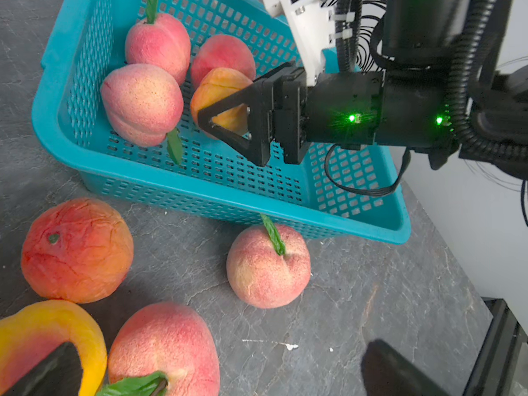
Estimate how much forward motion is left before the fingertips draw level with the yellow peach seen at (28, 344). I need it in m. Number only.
0.045
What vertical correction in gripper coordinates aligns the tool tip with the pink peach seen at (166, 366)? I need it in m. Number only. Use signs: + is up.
-0.093
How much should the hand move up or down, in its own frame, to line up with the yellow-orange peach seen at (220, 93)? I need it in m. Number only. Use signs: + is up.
0.033
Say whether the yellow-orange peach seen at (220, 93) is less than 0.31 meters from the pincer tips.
yes
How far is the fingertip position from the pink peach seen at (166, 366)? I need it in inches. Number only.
4.5
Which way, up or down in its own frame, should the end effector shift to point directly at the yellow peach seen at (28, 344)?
down
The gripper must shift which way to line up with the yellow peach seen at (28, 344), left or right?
left
